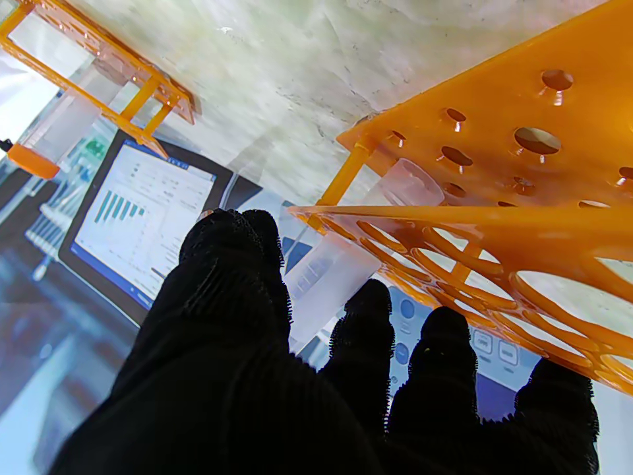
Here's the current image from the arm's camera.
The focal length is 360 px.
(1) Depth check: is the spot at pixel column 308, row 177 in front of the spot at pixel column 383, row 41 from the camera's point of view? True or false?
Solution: False.
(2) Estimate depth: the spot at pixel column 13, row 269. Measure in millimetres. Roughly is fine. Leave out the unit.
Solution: 882
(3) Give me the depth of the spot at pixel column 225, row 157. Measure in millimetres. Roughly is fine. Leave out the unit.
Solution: 544
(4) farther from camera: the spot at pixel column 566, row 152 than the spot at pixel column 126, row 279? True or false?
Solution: False.
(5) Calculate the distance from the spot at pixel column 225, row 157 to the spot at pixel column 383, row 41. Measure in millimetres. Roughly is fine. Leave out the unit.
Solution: 461
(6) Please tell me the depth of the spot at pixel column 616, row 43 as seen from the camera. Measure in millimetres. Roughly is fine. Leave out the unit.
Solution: 66
